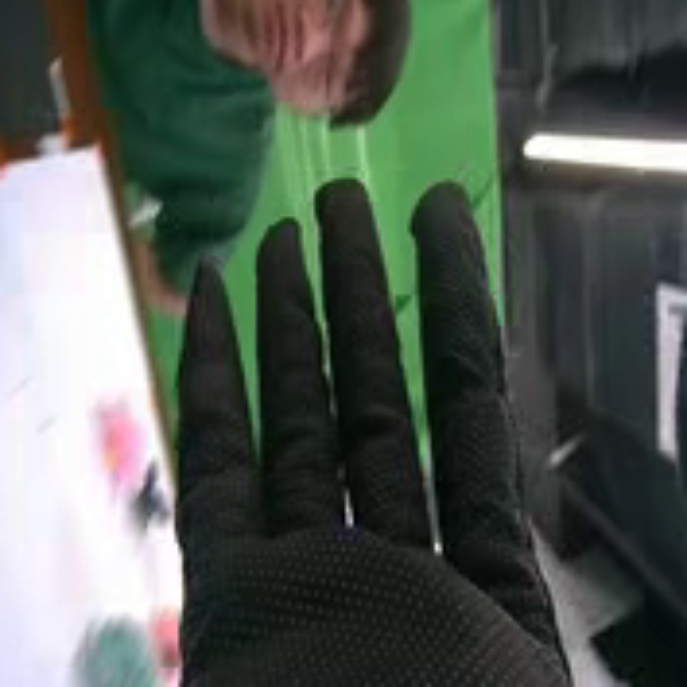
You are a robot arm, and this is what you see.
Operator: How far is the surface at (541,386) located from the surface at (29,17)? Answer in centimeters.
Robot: ~291.9 cm.
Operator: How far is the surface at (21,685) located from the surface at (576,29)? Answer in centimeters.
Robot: ~242.0 cm.
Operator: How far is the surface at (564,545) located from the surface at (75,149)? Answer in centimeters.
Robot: ~342.7 cm.
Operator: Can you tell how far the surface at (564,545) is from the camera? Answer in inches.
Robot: ~123.2 in.
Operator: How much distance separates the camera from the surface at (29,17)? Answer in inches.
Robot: ~12.2 in.
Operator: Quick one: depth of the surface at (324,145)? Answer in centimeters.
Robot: ~134.7 cm.
